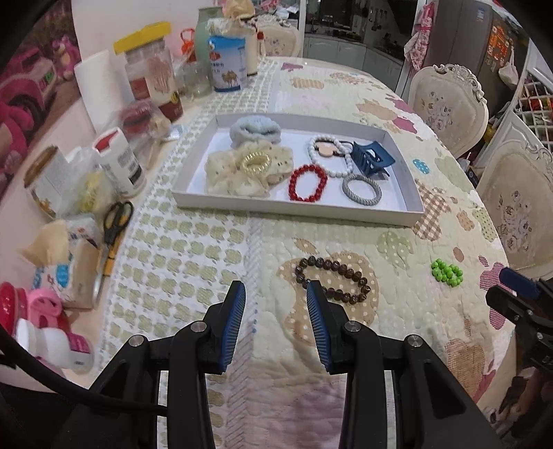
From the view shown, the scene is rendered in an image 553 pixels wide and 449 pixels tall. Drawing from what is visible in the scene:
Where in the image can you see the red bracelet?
(308, 183)

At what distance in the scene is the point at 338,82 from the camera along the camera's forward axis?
559 millimetres

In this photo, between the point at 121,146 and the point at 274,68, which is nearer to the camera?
the point at 121,146

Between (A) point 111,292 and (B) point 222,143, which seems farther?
(B) point 222,143

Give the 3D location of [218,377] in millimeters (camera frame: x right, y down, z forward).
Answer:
(-56, 142, 166)

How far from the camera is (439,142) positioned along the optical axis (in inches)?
15.96

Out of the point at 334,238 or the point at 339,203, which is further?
the point at 339,203

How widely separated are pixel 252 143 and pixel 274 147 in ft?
0.110

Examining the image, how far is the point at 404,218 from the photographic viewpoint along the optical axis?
24.4cm

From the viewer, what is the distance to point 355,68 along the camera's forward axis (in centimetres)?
241.9

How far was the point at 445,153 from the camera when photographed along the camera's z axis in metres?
0.381

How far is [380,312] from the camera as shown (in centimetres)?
20.3

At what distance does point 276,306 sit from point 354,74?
90.6cm

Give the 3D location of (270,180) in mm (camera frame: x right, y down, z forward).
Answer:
(-8, -68, 273)

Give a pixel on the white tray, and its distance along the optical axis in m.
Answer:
[411, 216], 0.239 m

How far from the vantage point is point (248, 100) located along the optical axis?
447mm

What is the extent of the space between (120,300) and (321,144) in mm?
380

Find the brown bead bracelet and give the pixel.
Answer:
(334, 280)

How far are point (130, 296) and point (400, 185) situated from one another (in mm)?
416

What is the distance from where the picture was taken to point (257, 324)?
19.8cm
